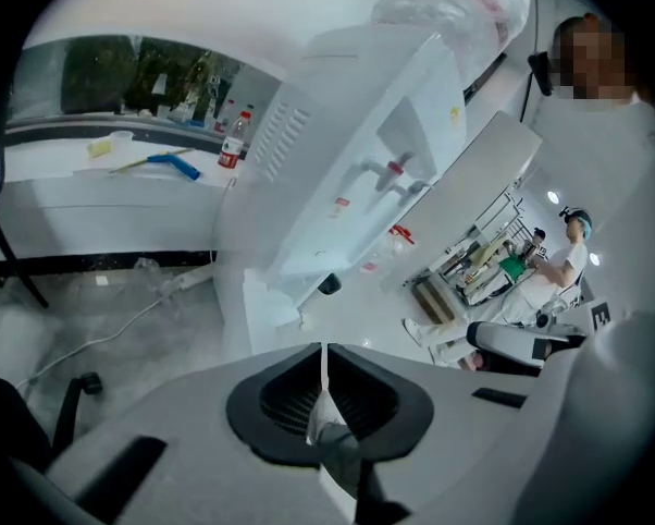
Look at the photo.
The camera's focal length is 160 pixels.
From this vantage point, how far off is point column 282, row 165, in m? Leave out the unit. 0.229
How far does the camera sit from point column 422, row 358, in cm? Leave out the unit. 112.7
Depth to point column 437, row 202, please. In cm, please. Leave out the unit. 110.7
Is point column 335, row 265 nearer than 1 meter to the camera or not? yes
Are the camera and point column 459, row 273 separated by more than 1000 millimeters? yes
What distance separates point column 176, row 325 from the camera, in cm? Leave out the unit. 42.7
